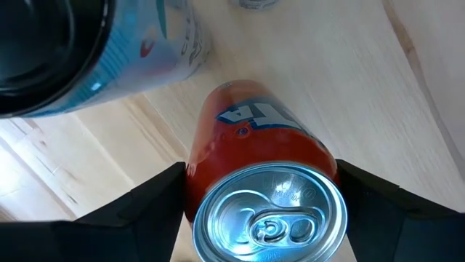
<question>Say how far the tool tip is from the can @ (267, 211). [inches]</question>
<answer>1.2</answer>
